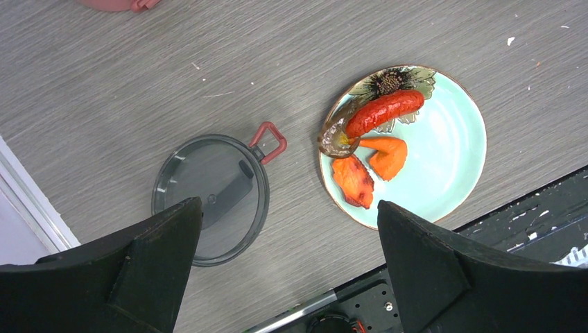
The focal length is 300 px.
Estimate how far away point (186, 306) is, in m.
0.407
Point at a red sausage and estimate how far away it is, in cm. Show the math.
Position in the image: (396, 104)
Opposite edges: (346, 126), (421, 93)
Size in pixels = sqrt((421 - 346)**2 + (126 - 93)**2) = 82 px
True size ~ 8.9 cm
Distance = focal length * true size / size in pixels = 300 * 8.9 / 82 = 32.6 cm
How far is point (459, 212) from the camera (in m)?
0.393
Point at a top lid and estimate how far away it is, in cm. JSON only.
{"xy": [213, 170], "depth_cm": 36.6}
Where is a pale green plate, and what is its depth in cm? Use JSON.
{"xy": [442, 132], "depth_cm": 36.2}
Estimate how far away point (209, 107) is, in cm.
35.3
